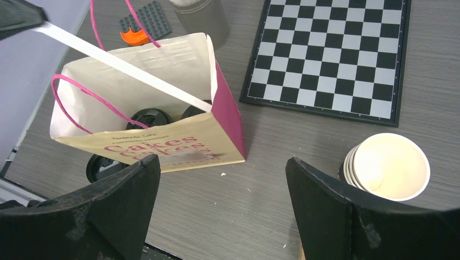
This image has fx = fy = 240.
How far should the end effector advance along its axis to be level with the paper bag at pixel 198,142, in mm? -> 126 millimeters
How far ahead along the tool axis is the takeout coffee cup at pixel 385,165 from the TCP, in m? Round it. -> 0.08 meters
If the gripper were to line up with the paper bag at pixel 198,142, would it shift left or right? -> Left
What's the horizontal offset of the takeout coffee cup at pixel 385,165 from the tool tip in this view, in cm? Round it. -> Right: 21 centimeters
